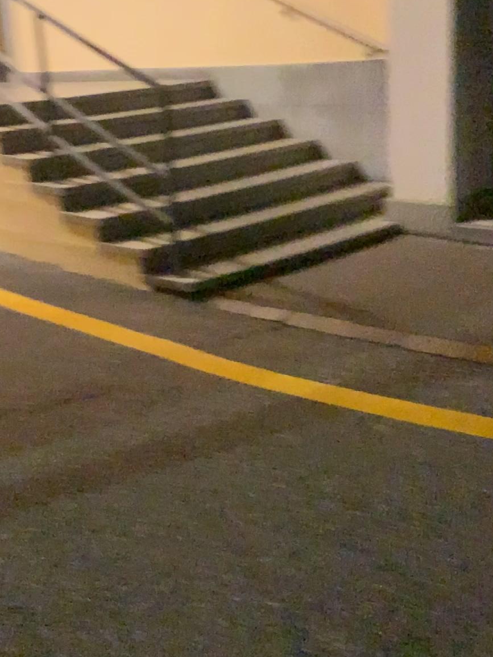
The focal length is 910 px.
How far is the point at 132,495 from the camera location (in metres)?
2.88

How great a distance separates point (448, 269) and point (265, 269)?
3.12 ft

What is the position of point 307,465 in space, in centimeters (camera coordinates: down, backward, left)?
(44, -304, -20)

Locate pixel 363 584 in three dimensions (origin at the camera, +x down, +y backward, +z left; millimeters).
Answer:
(658, -2446, -299)

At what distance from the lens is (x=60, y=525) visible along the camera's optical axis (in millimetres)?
2738

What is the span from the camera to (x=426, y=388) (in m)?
3.53

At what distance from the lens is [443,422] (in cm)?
327

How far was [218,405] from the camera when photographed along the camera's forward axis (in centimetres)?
350

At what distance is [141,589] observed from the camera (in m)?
2.46

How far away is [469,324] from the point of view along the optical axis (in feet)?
13.4

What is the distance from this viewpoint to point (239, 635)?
89.7 inches

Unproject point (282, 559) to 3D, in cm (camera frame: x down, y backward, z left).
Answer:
(62, -256, -9)

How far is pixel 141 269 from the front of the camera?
4.79 m
